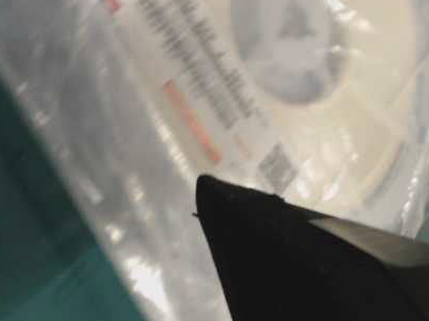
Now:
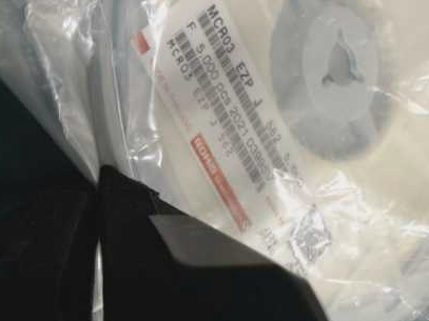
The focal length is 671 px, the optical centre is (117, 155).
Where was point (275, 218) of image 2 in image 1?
[243, 154]
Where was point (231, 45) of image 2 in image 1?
[194, 5]
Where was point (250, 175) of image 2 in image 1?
[218, 116]
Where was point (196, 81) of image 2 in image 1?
[165, 35]
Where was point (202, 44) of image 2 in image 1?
[169, 3]
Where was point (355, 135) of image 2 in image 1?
[312, 83]
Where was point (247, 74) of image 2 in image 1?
[210, 29]
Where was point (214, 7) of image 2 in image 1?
out of view
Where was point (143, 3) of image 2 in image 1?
out of view
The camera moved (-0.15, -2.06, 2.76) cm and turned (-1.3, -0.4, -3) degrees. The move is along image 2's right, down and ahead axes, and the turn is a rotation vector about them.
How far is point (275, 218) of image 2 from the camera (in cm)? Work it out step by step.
In image 1: (243, 154)
Lens distortion: small
Without the rotation = (243, 154) rotated by (1.3, 0.4, 3) degrees = (248, 145)
Disparity in y = 145 − 218 = -73 px
Pixels from centre = 145 − 155 = -10 px
Depth = (focal length × move down − pixels from centre × move ahead) / disparity = (671 × (-2.06) − (-10) × 2.76) / (-73) = (-1382.26 − (-27.6)) / (-73) = -1354.66 / (-73) = 18.6 cm
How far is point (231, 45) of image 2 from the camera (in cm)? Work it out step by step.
In image 1: (194, 5)
Lens distortion: small
Without the rotation = (194, 5) rotated by (1.3, 0.4, 3) degrees = (207, -7)
Disparity in y = -7 − 45 = -52 px
Pixels from centre = -7 − 155 = -162 px
Depth = (focal length × move down − pixels from centre × move ahead) / disparity = (671 × (-2.06) − (-162) × 2.76) / (-52) = (-1382.26 − (-447.12)) / (-52) = -935.14 / (-52) = 18.0 cm
